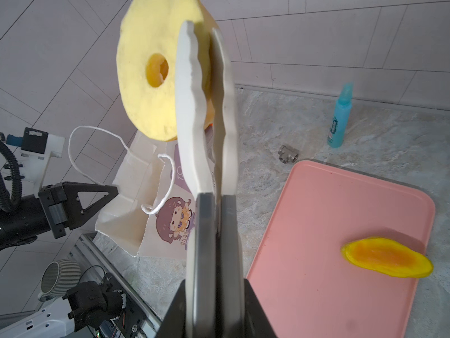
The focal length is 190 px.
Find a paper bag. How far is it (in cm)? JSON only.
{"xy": [129, 210], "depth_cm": 38.2}
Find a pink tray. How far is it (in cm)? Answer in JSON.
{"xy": [319, 234], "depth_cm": 42.0}
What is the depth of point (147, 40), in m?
0.127
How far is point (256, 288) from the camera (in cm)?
43.1
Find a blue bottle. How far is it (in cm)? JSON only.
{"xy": [340, 117], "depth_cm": 39.2}
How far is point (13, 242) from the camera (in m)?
0.266
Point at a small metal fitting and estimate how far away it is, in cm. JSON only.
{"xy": [288, 154], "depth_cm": 49.6}
